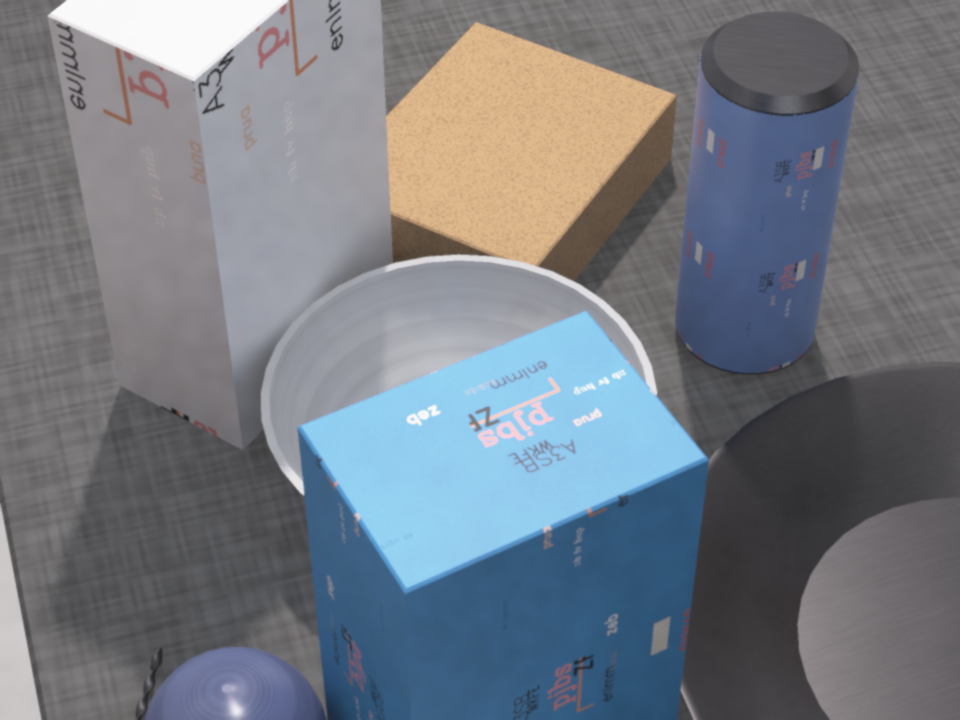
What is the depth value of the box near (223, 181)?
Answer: 65.2cm
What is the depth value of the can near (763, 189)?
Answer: 69.2cm
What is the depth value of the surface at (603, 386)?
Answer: 54.7cm
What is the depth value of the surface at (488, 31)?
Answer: 84.9cm
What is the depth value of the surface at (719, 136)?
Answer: 68.6cm
